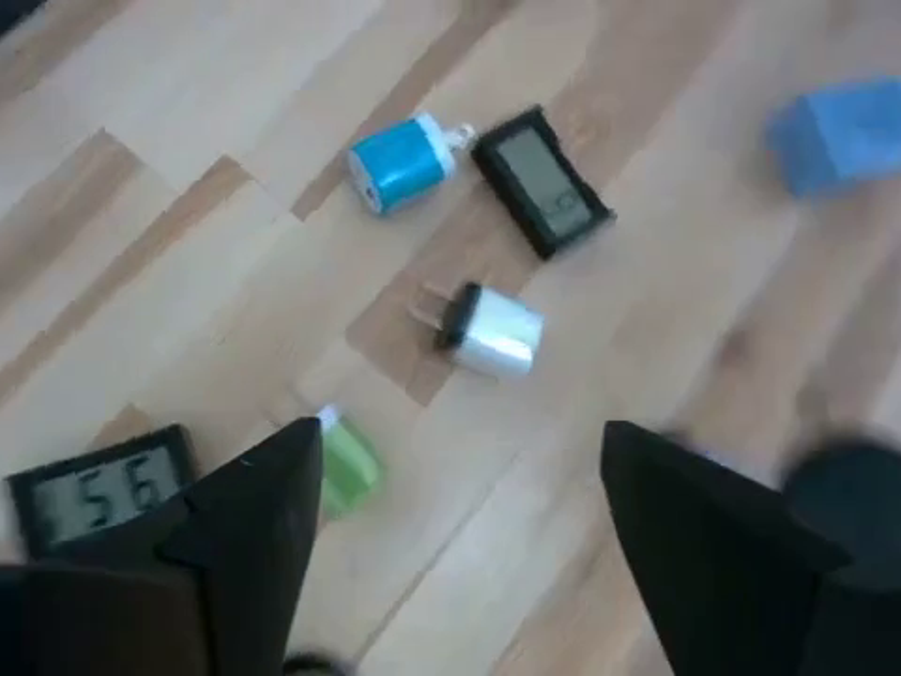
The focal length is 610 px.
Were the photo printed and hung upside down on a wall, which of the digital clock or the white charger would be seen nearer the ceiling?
The digital clock.
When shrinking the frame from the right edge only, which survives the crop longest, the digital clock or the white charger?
The digital clock.
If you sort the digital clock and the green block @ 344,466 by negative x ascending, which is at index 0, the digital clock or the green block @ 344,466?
The green block.
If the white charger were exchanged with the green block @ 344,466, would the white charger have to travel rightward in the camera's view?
No.
